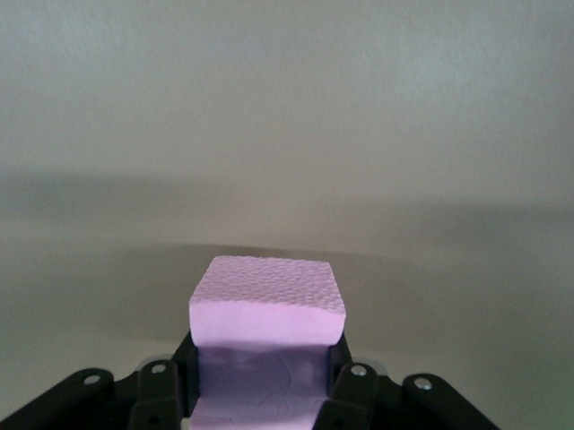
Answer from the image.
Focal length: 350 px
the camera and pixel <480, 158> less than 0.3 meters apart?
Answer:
yes
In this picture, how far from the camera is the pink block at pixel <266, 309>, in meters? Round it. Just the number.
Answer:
0.13
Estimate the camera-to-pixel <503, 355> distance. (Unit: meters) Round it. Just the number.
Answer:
0.27
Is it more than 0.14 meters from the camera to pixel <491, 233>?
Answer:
yes
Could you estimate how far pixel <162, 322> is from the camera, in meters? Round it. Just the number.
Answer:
0.25
